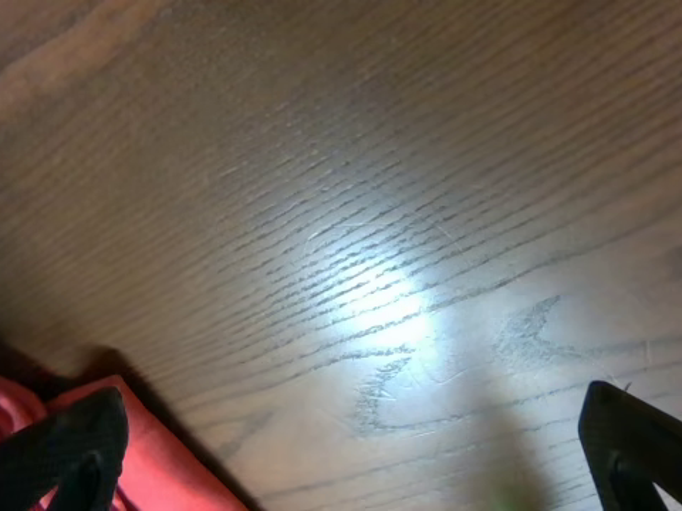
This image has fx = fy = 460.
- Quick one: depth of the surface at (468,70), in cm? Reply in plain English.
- Approximately 17.1 centimeters.
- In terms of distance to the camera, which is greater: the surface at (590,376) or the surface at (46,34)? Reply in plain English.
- The surface at (590,376) is farther.
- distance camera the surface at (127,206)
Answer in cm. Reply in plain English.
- Close to 21.0 centimeters.
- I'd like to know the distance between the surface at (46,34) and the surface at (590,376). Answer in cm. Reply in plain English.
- They're about 28.4 centimeters apart.
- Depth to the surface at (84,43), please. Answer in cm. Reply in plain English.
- 18.2 centimeters or so.
